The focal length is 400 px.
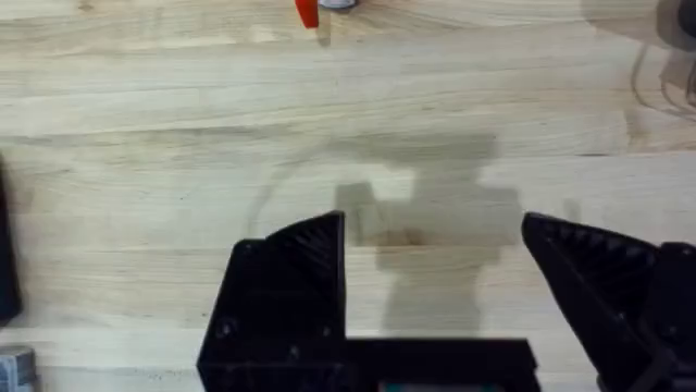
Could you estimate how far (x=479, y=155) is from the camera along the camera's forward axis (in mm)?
424

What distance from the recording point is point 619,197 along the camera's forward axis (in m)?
0.410

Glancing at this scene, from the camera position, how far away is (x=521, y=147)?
0.420 m

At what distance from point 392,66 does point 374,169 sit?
113mm

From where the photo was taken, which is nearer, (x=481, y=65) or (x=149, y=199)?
(x=481, y=65)

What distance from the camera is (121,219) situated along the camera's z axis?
18.19 inches

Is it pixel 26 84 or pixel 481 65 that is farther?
pixel 26 84

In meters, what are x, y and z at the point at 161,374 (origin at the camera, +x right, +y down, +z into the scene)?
(-0.213, 0.201, 0.459)

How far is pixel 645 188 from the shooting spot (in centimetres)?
40.8

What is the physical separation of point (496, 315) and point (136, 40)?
0.509m

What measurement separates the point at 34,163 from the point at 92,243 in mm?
120

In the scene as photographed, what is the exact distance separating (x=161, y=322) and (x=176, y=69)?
29.3 centimetres

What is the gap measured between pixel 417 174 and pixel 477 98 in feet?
0.339

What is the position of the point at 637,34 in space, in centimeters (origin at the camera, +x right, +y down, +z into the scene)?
(30.2, -17.1, 40.8)

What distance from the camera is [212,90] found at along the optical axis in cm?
45.1

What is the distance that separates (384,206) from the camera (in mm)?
433

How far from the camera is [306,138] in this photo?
44.1 centimetres

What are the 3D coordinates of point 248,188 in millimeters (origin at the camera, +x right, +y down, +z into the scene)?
(-109, -13, 448)

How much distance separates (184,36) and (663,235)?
561 millimetres

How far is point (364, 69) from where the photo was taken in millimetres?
435

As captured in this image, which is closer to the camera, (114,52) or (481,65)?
(481,65)
